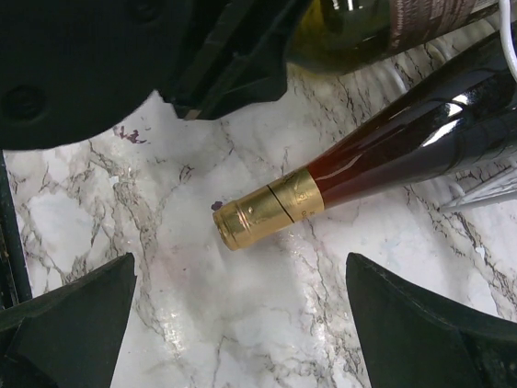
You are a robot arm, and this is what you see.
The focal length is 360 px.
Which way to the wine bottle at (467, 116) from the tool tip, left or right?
right
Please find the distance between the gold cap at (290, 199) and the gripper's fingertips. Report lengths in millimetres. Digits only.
71
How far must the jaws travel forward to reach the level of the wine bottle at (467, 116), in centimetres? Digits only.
8.9
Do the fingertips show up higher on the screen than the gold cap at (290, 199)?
no
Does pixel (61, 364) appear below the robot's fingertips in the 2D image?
yes
